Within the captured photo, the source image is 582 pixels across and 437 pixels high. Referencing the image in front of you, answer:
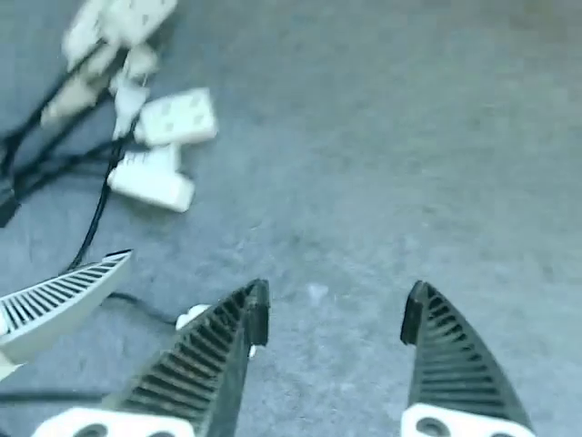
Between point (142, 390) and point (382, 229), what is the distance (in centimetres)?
23.1

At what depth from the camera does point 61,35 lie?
310 mm

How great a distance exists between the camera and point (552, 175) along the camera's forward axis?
11.54 inches

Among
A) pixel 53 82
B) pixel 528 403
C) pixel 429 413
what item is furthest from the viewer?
pixel 53 82

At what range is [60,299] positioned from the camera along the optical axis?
0.569 feet

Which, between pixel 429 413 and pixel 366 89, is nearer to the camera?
pixel 429 413

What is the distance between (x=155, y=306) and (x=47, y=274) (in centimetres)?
8.5

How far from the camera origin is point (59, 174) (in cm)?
30.8

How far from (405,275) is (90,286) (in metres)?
0.200

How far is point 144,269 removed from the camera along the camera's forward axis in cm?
30.1

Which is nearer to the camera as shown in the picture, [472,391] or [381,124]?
[472,391]

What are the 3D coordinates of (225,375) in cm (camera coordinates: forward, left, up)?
(9.1, 1.7, -3.4)

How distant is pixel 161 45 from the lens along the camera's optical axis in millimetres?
307

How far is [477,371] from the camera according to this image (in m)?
0.088

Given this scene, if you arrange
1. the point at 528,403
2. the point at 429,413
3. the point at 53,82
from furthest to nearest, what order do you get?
the point at 53,82, the point at 528,403, the point at 429,413

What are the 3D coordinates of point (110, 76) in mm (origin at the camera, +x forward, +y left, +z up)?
(306, 141, 105)

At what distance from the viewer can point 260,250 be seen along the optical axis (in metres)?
0.298

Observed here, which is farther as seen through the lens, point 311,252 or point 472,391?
point 311,252

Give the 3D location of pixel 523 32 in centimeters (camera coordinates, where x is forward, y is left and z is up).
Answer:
(29.3, -15.9, 13.3)

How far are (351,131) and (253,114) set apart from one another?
0.073 metres

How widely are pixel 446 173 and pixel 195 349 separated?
0.245 m

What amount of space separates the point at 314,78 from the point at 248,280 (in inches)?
6.10

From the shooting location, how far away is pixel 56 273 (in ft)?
0.997
